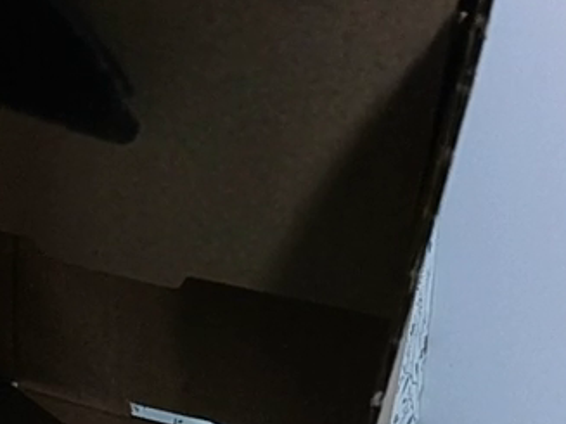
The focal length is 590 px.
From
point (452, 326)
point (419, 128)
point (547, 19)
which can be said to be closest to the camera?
point (419, 128)

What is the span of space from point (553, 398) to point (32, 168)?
0.71 meters

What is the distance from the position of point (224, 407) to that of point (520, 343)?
58.2 cm

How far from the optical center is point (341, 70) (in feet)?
0.21

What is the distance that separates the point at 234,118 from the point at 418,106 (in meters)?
0.02

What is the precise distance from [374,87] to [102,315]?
4.38 inches

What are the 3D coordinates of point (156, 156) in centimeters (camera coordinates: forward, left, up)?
(7.7, 1.7, 0.7)

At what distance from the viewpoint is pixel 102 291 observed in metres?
0.15

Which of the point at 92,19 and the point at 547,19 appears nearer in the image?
the point at 92,19

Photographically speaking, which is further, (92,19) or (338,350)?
(338,350)

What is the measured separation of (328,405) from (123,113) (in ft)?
0.31

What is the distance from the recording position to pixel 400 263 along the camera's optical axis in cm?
7.4

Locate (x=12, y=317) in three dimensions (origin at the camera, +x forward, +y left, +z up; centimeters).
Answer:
(15.2, 7.6, -2.9)

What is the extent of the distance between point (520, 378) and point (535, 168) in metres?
0.27

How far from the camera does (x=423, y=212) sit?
0.07m

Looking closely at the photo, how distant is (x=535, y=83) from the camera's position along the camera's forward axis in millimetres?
533

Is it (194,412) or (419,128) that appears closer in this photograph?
(419,128)

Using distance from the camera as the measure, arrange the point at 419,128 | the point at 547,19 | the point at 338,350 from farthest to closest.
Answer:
the point at 547,19, the point at 338,350, the point at 419,128

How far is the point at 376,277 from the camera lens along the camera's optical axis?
0.08 metres

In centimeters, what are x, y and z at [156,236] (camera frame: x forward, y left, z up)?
(8.5, 1.8, -0.4)

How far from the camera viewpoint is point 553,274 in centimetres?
59.2

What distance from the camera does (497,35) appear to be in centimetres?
53.4

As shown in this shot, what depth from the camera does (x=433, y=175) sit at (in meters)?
0.06
